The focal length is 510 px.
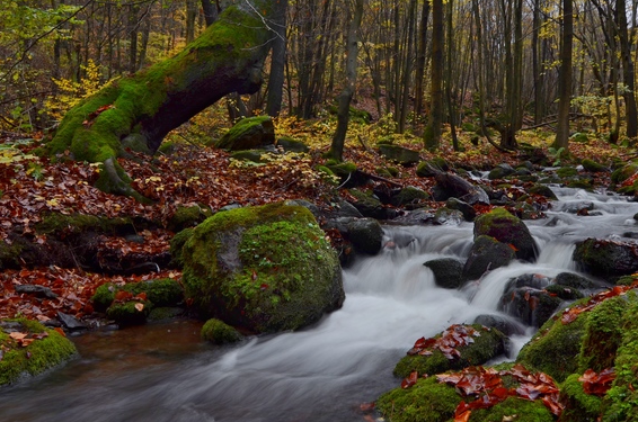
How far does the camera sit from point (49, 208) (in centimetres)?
735

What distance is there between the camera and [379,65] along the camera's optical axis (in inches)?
1208

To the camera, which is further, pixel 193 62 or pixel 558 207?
pixel 558 207

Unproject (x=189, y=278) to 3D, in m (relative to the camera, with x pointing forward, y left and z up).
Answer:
(6.53, 1.62, -0.84)

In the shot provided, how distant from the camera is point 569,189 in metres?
13.7

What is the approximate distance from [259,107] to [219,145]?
10323mm

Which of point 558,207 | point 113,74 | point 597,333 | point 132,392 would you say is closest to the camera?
point 597,333

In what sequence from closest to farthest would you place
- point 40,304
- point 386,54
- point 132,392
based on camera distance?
1. point 132,392
2. point 40,304
3. point 386,54

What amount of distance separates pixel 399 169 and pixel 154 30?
56.3 ft

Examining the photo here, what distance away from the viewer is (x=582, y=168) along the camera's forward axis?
17.2 meters

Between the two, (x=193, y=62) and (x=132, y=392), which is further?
(x=193, y=62)

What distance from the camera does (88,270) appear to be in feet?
24.3

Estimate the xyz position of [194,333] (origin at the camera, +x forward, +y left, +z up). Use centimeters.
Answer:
(617, 147, -144)

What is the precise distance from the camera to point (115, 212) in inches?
313

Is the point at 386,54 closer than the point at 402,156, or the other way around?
the point at 402,156

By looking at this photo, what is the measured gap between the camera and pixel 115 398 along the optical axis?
15.3 feet

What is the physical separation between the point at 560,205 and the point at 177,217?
29.2 feet

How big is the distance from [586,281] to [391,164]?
8609 millimetres

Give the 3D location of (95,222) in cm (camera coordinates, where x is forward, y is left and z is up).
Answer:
(759, 326, -16)

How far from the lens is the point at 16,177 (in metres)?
7.91

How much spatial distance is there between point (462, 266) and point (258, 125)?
6954 millimetres

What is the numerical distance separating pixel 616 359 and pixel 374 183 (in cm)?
954

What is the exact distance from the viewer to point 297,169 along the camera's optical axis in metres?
10.7
